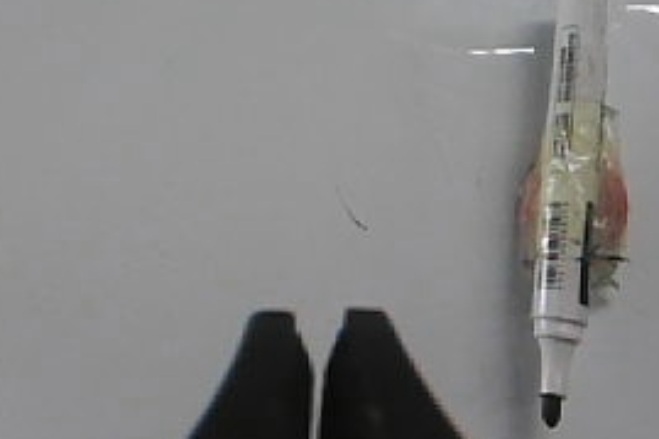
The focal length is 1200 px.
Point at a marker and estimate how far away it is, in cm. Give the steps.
Pixel: (574, 116)
Endpoints: (540, 181), (599, 185)
Apparent size = sqrt((599 - 540)^2 + (185 - 181)^2) = 59 px
True size ≈ 1.6 cm
Depth = focal length * true size / apparent size = 1200 * 1.6 / 59 = 32.5 cm
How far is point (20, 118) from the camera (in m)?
0.363
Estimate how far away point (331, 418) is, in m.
0.096
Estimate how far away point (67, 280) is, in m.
0.341
